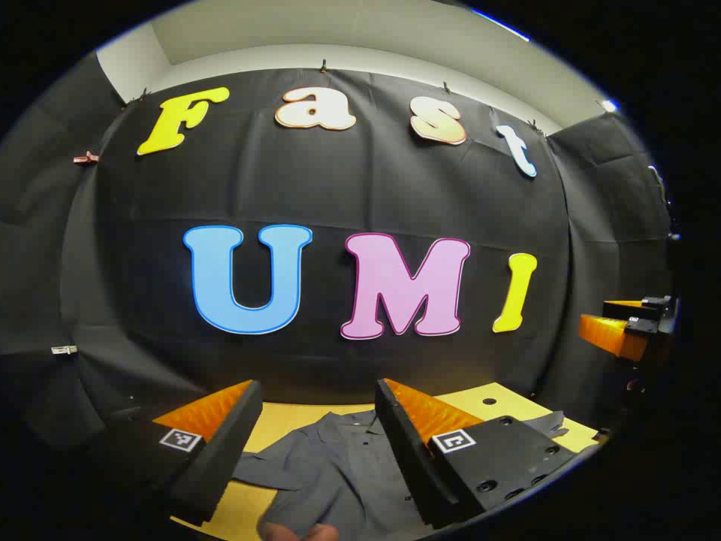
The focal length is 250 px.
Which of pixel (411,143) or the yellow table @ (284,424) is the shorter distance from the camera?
The yellow table @ (284,424).

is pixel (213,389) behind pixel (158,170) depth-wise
Yep.

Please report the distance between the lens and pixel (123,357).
42.3 cm.

